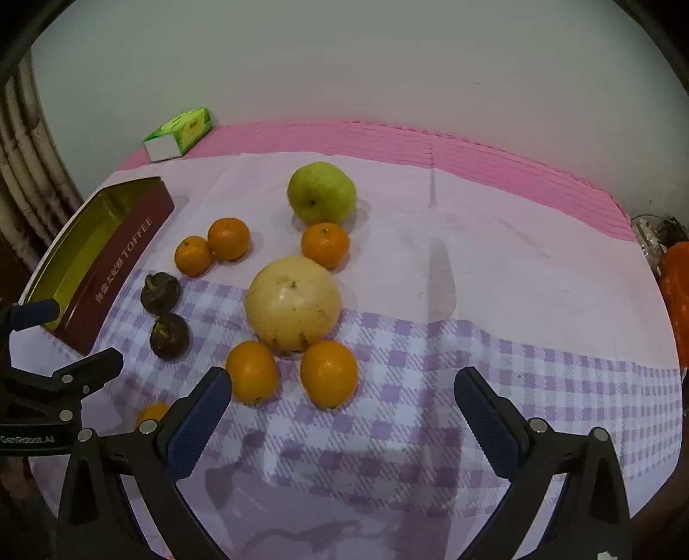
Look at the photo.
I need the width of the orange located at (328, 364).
roughly 3.4 cm
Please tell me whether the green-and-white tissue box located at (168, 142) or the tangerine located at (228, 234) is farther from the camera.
the green-and-white tissue box
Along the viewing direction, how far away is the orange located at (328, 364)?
roughly 14.5 cm
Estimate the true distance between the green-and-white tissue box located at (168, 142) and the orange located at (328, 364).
roughly 50.6 cm
